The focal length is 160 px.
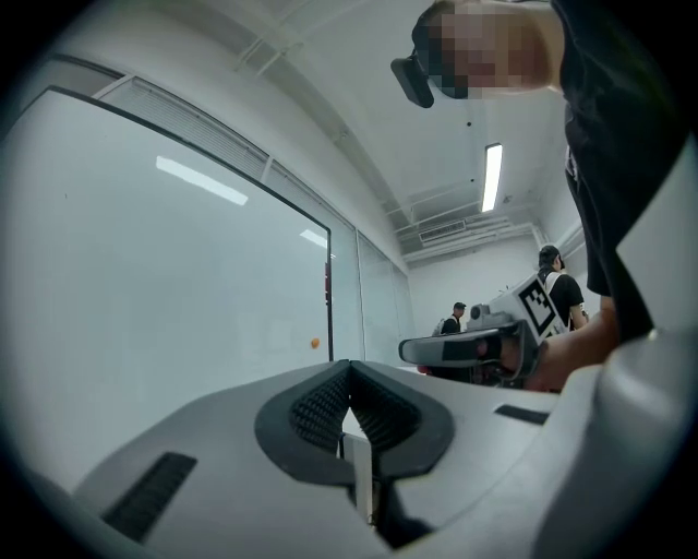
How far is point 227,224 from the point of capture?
348mm

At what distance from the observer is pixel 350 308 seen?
1428mm

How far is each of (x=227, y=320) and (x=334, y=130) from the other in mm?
2482

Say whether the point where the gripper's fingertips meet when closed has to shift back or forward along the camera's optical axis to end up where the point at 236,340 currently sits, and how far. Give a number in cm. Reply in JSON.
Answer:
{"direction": "forward", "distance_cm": 20.5}

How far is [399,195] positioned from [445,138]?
1.230m

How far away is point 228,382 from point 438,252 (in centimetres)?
401.4

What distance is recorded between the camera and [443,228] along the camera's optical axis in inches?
121.61

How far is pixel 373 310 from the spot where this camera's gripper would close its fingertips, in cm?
173.1

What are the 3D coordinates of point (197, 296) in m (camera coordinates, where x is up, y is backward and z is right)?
(-0.034, -0.268, -0.315)

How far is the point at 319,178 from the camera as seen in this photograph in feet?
4.731

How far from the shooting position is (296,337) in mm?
453

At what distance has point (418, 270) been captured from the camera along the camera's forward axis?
391.4 centimetres

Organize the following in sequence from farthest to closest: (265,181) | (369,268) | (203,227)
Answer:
1. (369,268)
2. (265,181)
3. (203,227)

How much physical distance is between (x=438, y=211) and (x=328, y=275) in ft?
11.468

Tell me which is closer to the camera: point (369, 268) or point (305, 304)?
point (305, 304)

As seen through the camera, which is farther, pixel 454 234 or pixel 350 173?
pixel 454 234

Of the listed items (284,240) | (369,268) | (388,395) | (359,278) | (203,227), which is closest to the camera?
(388,395)

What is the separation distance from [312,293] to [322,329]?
12.9 cm

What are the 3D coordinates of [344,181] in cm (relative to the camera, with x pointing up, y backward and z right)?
(124.0, -189.8, -8.0)

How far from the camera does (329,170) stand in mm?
1647

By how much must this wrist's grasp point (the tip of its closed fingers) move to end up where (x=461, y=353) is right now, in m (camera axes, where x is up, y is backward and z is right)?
(-0.021, -0.029, 0.104)

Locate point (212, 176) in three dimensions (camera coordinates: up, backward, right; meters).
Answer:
(0.275, -0.316, -0.367)

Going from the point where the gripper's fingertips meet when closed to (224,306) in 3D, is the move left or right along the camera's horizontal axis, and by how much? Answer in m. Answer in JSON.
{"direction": "left", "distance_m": 0.288}

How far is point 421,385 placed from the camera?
6.7 cm

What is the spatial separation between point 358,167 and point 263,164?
1853mm

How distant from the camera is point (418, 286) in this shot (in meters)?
3.765
